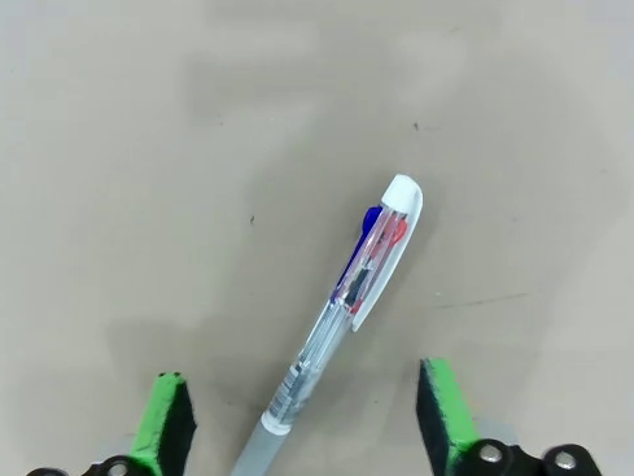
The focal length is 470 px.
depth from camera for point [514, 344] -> Around 14.7 cm
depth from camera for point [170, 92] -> Around 11.7 cm
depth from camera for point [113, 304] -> Around 13.9 cm
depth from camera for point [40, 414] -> Around 15.7 cm
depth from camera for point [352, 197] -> Around 12.8 cm
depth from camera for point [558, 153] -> Around 12.4 cm
